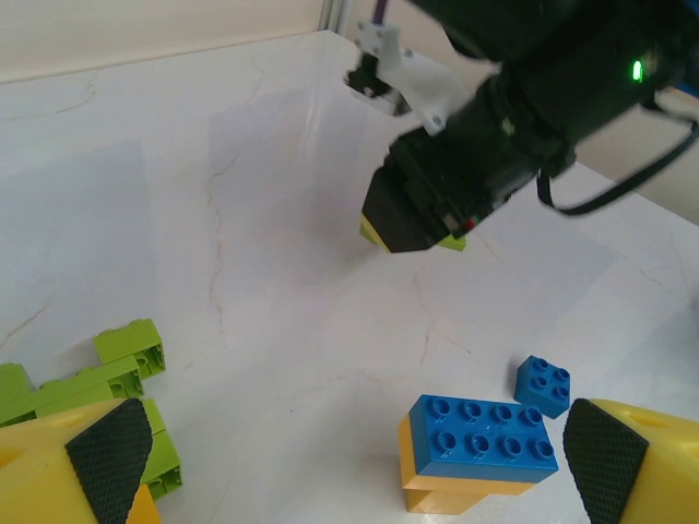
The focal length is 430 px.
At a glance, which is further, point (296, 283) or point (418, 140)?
point (296, 283)

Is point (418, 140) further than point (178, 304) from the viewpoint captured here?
No

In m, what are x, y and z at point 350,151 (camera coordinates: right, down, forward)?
(0.000, -0.126, 0.493)

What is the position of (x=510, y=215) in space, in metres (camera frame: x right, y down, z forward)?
(0.179, -0.051, 0.479)

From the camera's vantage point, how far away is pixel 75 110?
424 mm

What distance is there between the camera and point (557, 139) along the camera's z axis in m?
0.205

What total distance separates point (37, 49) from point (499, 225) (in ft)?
1.777

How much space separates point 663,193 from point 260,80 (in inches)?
23.41

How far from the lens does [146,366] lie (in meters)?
0.250

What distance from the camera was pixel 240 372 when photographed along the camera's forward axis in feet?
0.899

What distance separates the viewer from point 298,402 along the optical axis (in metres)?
0.270

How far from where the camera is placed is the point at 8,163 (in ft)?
1.157

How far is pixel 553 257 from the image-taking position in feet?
1.453

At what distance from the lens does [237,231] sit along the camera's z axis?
360 millimetres

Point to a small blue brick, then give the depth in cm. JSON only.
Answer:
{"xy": [543, 384], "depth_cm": 30.3}

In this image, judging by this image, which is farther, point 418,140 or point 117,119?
point 117,119

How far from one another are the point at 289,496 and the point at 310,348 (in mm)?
95
